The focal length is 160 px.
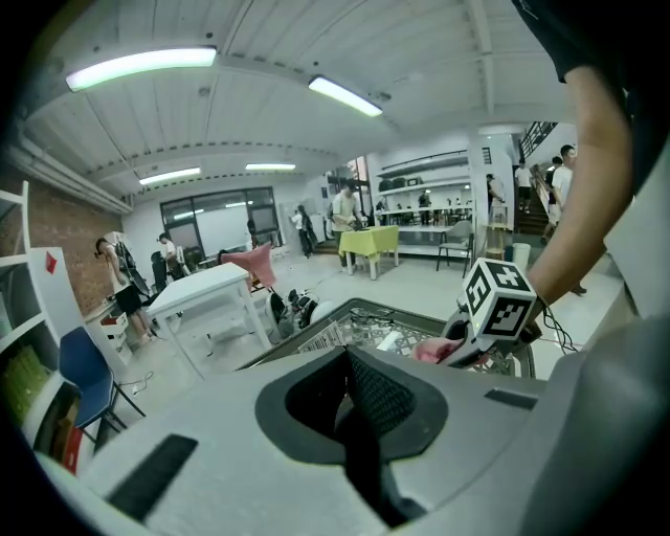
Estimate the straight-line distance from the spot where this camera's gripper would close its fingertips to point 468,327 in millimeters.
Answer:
222

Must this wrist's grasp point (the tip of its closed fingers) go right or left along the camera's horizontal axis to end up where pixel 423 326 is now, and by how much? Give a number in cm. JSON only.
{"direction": "right", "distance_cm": 24.0}

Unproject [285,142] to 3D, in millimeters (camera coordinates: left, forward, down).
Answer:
(1210, 2794, -2732)

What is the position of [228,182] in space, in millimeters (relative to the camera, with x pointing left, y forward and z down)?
(3341, 3790, -2569)

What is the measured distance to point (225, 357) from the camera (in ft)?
3.939

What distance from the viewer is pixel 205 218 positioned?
143.23 inches

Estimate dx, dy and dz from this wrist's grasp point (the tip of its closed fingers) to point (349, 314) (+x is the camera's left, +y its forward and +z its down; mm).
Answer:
(-21, 450, 112)

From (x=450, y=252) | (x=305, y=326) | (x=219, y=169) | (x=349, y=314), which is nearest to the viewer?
(x=349, y=314)

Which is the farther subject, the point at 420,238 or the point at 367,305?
the point at 420,238

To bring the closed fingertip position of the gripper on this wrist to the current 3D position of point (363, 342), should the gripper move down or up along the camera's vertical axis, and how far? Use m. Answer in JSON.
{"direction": "down", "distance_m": 0.157}

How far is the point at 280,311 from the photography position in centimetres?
146.8

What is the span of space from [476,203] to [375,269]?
226.4cm

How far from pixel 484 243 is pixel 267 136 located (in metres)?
4.569

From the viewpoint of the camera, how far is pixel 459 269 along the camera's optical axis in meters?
2.250

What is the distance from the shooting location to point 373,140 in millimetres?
3225

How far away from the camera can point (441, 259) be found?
9.341 ft

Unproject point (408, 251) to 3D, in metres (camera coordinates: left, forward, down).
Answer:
(-1.399, 3.129, -0.356)

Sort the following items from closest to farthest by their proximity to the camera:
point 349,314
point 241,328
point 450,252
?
point 349,314 < point 241,328 < point 450,252

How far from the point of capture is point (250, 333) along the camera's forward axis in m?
1.551

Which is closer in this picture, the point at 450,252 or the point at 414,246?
the point at 450,252

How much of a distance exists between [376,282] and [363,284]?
20.2 centimetres

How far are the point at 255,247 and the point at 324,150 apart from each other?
2.992m

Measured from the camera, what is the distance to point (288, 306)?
1.306 metres

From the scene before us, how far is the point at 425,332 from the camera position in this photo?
0.414 m

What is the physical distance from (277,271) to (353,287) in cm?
217.8

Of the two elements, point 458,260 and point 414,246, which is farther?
point 414,246

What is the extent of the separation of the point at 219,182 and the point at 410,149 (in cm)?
878.7
